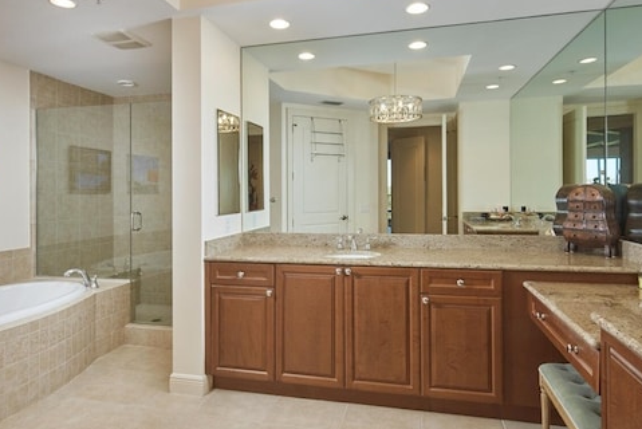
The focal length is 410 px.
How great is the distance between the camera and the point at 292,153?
339 cm

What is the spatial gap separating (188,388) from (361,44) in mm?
2677

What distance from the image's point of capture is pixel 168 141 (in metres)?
4.13

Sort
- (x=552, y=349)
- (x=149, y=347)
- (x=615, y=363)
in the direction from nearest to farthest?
(x=615, y=363)
(x=552, y=349)
(x=149, y=347)

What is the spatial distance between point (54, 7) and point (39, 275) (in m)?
2.49

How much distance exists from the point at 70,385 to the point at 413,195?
2.79m

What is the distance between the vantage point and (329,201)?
3262 millimetres

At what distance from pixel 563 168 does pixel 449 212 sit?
80 cm

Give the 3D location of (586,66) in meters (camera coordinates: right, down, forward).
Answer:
(1.74, -0.97, 2.73)

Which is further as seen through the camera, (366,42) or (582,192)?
(366,42)

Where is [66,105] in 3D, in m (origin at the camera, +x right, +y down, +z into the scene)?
(-2.57, -1.10, 4.26)

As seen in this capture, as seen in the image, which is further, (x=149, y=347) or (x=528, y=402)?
(x=149, y=347)

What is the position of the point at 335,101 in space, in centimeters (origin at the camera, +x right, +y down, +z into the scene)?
(12, -88, 326)

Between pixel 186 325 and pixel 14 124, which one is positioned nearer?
pixel 186 325

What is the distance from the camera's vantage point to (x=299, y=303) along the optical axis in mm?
2614

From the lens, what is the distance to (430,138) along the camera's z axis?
3.07 m

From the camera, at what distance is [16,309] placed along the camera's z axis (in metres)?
3.44

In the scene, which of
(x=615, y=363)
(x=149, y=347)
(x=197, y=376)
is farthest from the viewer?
(x=149, y=347)

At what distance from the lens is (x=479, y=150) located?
9.97 feet

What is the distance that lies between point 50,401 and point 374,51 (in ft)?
10.6

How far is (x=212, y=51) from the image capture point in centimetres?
285

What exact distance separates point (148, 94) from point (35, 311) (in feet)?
9.02

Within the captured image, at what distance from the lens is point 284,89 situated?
10.9 feet
